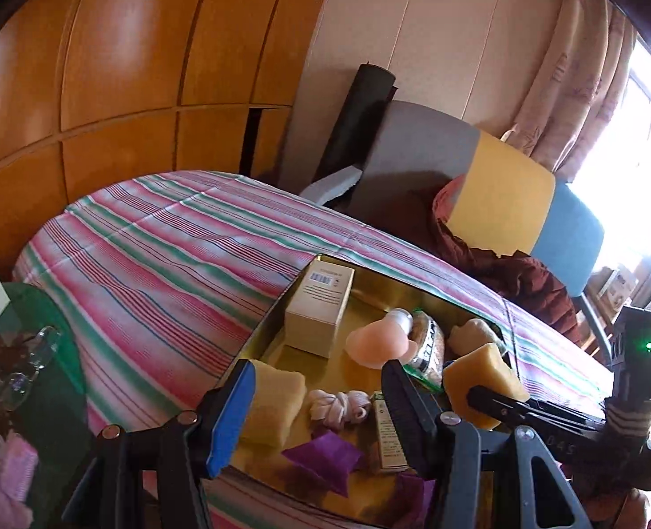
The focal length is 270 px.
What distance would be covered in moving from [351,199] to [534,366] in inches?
35.53

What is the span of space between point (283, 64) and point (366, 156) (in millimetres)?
588

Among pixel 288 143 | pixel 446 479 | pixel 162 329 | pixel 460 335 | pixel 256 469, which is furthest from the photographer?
pixel 288 143

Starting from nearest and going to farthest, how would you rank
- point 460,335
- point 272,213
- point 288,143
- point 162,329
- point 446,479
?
point 446,479
point 162,329
point 460,335
point 272,213
point 288,143

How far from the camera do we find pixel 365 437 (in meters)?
0.208

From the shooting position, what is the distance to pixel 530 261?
64.3cm

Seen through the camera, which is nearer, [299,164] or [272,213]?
[272,213]

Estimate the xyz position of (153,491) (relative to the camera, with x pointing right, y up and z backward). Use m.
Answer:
(-0.139, -0.178, -0.128)

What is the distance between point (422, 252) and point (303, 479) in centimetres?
48.1

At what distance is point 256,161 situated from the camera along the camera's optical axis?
1146mm

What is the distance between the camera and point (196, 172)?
2.076 feet

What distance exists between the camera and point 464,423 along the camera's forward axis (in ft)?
0.211

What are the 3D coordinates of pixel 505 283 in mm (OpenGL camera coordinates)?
(528, -42, -678)

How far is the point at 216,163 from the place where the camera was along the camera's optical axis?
3.135ft

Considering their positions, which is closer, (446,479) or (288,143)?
(446,479)

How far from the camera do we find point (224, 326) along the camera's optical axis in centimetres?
28.2

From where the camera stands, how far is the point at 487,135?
85.7cm

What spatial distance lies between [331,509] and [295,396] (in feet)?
0.341

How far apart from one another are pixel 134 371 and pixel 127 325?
0.208 feet

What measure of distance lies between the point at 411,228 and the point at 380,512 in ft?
2.505

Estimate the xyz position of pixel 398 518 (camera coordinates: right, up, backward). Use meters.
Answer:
(0.066, -0.212, -0.150)

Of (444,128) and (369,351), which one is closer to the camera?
(369,351)

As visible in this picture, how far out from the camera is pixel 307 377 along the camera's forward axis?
0.840 ft
